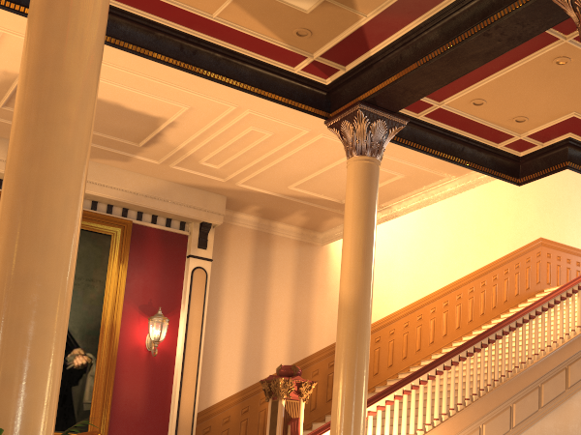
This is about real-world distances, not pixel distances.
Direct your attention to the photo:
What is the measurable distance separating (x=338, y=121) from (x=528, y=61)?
206 centimetres

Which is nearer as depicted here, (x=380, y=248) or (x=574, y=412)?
(x=574, y=412)

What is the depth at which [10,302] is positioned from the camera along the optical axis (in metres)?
3.63

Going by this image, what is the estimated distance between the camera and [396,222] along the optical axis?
51.7 ft

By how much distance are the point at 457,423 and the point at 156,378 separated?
4.53m

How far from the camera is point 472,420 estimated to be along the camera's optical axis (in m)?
10.6

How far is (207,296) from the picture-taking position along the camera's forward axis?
1302 cm

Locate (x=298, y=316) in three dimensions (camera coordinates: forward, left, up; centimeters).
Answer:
(1417, -17, -168)

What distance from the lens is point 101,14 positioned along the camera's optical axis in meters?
4.19

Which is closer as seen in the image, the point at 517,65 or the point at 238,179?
the point at 517,65

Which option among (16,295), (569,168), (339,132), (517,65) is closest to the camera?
(16,295)

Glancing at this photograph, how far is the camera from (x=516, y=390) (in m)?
11.2

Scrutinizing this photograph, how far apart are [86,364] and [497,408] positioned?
573 cm

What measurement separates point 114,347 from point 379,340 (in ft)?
16.3

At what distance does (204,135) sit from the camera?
11134 millimetres

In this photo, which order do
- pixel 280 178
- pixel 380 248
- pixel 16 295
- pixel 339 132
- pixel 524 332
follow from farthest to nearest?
pixel 380 248
pixel 280 178
pixel 524 332
pixel 339 132
pixel 16 295

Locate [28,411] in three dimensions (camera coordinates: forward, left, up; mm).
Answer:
(3524, 1073, -809)

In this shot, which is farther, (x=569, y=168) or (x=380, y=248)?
(x=380, y=248)

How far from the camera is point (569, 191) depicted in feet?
61.0

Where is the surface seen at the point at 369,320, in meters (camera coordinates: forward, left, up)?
(8.51, -0.82, -1.05)

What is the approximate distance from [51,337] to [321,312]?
10.9 metres

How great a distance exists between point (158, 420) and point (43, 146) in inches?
355

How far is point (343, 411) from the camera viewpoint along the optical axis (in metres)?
8.15
